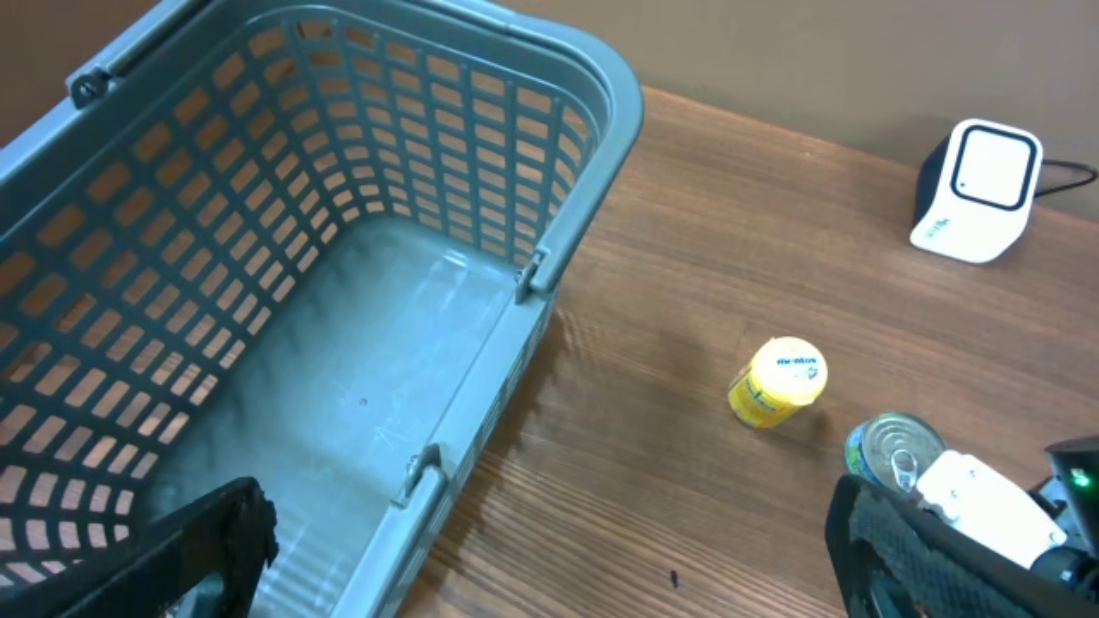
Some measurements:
[request] the tin can seen at <780, 380> broader than 2 cm
Yes or no?
[reply] yes
[request] What's the camera depth reading for the tin can seen at <780, 380>? Reply in plain English.
[reply] The distance from the camera to the tin can seen at <780, 380> is 44.2 cm.
